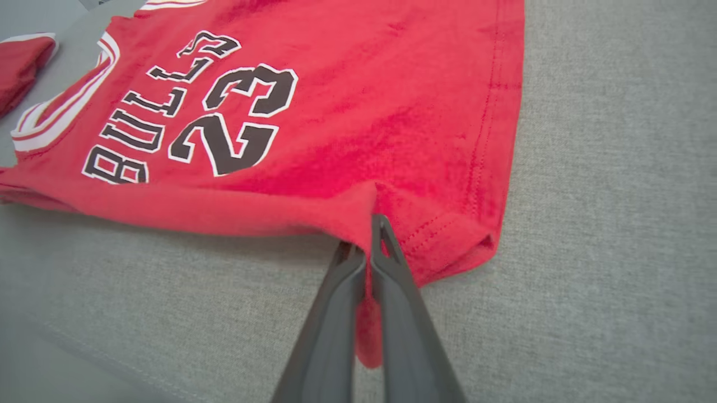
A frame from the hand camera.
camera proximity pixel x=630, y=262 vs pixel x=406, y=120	pixel x=630, y=262
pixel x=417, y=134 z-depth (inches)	6
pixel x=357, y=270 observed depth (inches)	3
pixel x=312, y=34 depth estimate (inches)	9
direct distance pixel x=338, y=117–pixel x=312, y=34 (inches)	4
